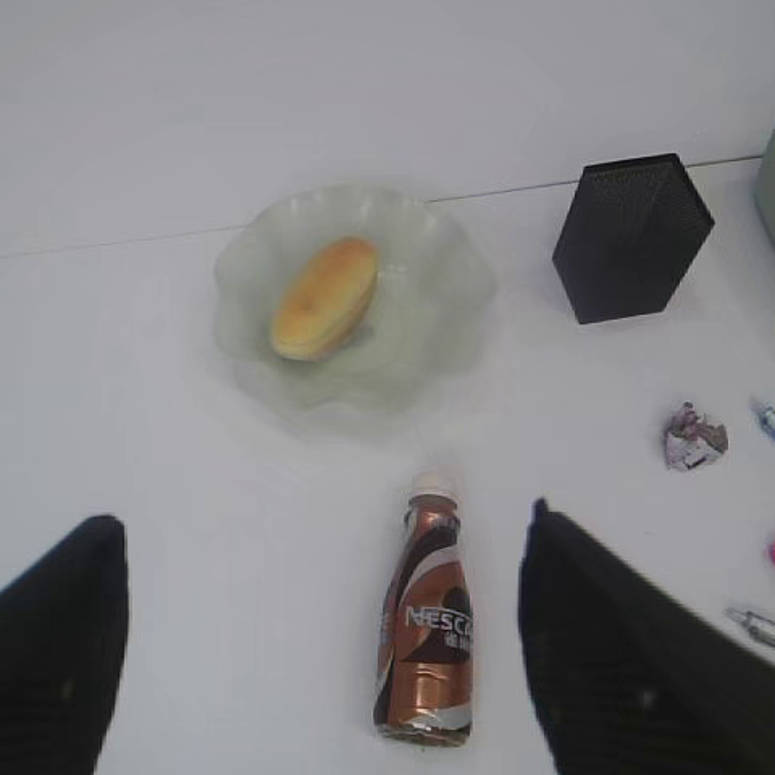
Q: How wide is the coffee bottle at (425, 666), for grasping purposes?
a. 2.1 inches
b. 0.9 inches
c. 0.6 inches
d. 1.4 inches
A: a
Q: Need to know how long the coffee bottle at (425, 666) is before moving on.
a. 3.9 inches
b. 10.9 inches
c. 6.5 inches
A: c
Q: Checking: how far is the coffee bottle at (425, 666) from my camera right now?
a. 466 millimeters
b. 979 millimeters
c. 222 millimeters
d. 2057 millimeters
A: a
